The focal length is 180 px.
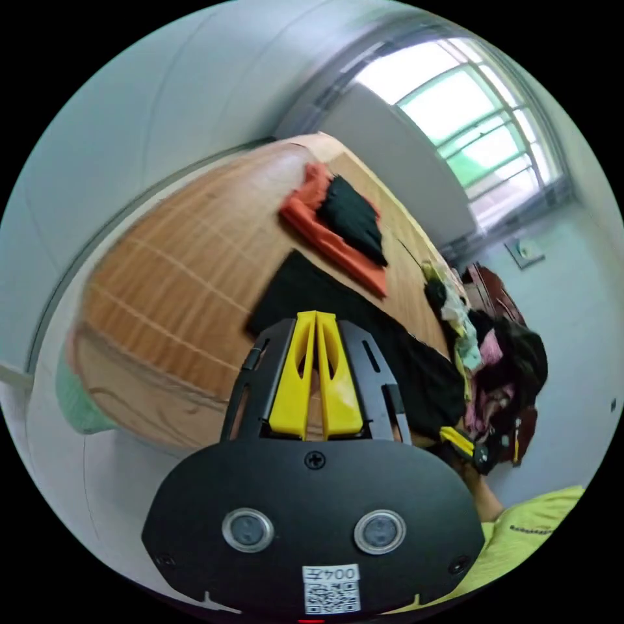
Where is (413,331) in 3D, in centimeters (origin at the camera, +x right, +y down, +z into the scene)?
(30.1, 4.2, 50.9)

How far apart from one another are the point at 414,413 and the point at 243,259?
48.3 centimetres

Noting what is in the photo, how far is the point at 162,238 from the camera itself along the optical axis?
6.25 inches

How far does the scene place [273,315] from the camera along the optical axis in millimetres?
243

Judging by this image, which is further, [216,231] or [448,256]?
[448,256]

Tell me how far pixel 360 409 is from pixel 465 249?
3.15m

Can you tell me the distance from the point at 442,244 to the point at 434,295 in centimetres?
221.9

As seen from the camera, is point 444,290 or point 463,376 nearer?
point 463,376

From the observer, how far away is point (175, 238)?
0.554ft

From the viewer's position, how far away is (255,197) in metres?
0.28

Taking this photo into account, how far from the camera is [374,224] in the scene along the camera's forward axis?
0.53m

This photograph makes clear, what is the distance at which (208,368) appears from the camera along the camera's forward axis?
0.558 ft

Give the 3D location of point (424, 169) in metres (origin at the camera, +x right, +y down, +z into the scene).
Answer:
(1.272, -1.694, 1.458)

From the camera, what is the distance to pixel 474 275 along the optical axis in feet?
5.94

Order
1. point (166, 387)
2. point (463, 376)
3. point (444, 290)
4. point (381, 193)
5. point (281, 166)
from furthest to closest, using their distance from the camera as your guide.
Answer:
point (381, 193), point (444, 290), point (463, 376), point (281, 166), point (166, 387)

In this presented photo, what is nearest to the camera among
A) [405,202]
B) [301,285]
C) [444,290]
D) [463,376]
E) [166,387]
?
[166,387]

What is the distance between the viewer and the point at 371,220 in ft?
1.72

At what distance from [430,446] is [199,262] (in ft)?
2.51

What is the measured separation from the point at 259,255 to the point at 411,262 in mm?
746

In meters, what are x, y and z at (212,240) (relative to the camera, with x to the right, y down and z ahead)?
(-0.132, -0.100, 0.204)

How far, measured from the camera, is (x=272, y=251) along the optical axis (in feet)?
0.91

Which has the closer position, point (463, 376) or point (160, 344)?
point (160, 344)

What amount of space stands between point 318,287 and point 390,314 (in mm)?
240
